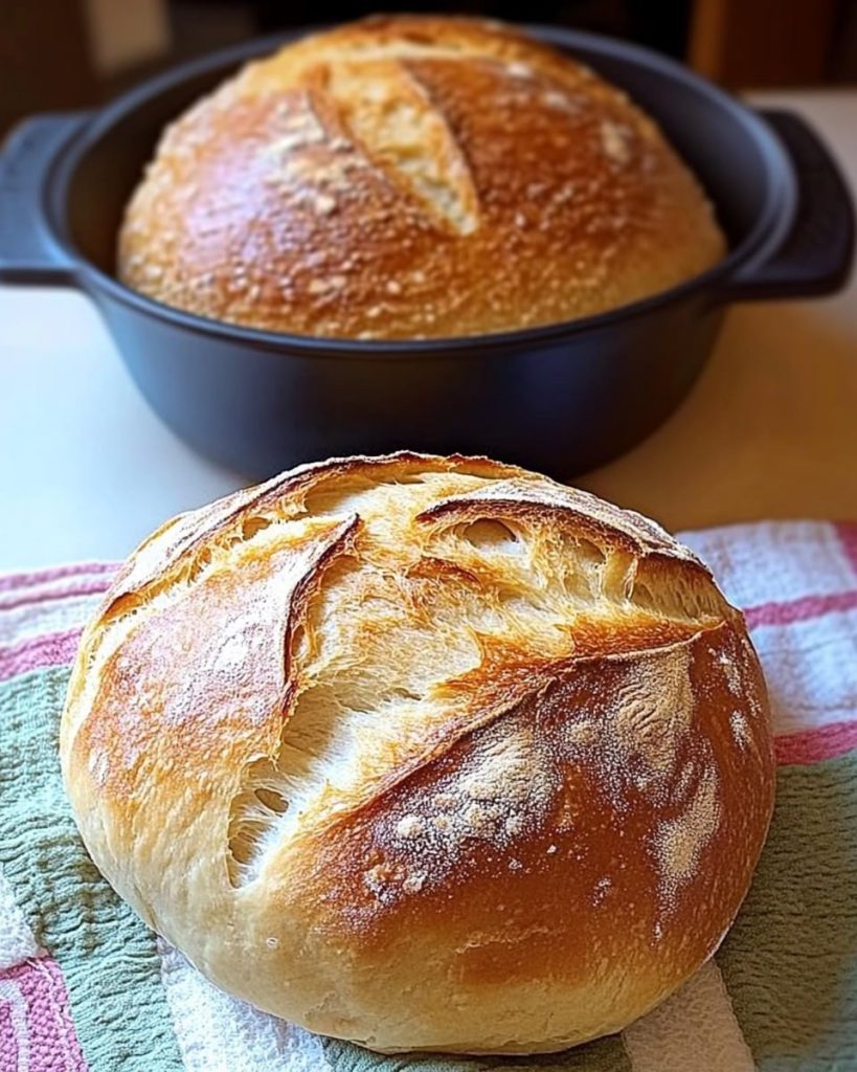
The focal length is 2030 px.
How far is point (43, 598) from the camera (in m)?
0.758
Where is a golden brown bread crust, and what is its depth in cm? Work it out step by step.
Pixel: (425, 754)
Opposite edges: (72, 684), (768, 818)
Apparent size = sqrt((768 - 72)**2 + (818 - 684)**2) = 709 px
Actual size ~ 21.5 cm
Distance = focal length * actual size / apparent size = 2030 * 21.5 / 709 = 61.6 cm
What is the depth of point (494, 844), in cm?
59.1
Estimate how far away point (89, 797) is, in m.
0.632
